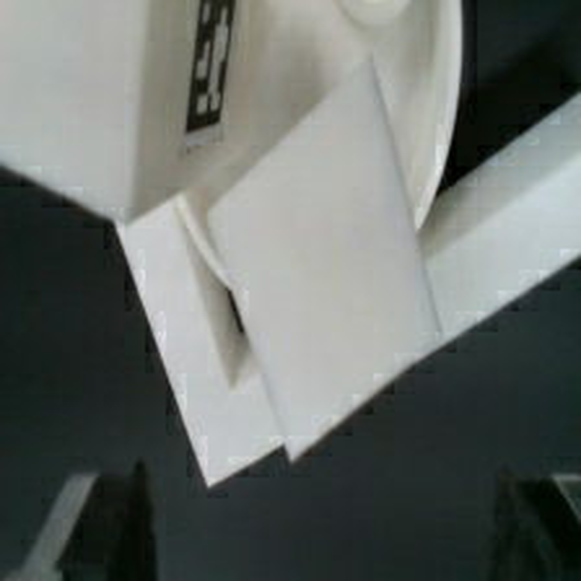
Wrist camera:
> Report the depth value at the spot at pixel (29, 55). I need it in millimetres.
73 millimetres
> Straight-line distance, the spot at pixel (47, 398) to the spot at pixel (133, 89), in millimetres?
153 millimetres
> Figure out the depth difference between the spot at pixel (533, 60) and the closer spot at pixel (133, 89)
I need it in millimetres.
85 millimetres
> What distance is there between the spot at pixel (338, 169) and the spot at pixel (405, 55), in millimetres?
90 millimetres
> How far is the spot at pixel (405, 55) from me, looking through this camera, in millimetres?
153 millimetres
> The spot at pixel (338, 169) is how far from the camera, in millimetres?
78 millimetres
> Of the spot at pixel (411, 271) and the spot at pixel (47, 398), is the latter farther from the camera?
yes
